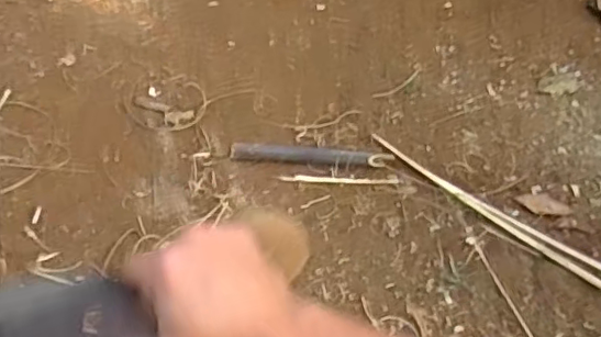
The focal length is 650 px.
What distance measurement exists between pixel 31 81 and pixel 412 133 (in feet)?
2.753

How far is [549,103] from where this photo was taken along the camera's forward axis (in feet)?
4.872

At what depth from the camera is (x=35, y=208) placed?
3.868 feet

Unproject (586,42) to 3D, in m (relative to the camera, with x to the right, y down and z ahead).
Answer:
(0.742, -0.329, 1.667)

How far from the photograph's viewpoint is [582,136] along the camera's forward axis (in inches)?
55.58

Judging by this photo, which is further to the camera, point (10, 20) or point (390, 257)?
point (10, 20)

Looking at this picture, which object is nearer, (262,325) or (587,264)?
(262,325)

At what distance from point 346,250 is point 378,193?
14.7cm

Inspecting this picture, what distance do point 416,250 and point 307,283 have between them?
0.709 ft

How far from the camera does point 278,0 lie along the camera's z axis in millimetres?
1722

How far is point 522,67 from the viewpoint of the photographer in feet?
5.159

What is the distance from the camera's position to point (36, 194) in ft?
3.926

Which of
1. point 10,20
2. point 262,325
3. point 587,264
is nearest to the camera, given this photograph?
point 262,325

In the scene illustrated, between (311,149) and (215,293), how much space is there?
933 mm

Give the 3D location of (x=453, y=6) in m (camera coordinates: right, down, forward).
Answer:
(0.415, -0.442, 1.744)

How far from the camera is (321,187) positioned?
4.179 ft

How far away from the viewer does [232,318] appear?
38.6cm

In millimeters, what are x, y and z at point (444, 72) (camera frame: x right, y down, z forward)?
(342, -228, 1528)

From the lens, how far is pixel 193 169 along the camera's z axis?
4.180 feet

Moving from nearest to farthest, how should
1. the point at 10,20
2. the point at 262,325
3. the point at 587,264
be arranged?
the point at 262,325 → the point at 587,264 → the point at 10,20

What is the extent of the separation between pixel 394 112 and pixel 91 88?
0.670 meters

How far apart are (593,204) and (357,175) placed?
465mm
